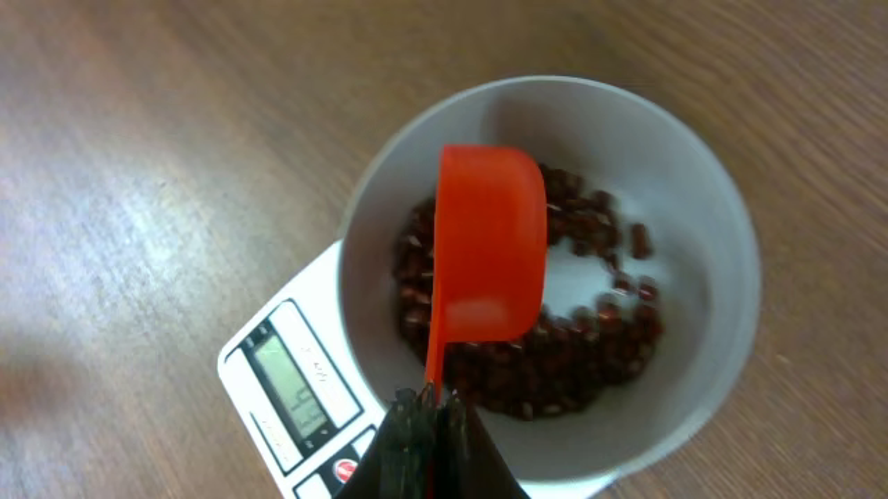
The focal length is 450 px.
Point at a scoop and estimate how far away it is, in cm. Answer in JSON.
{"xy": [491, 193], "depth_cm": 12.2}
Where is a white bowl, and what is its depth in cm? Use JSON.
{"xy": [587, 126], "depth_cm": 15.0}
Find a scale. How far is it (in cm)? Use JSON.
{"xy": [310, 408], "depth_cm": 21.1}
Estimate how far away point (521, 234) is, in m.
0.12
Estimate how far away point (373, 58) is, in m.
0.26
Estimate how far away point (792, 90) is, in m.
0.20
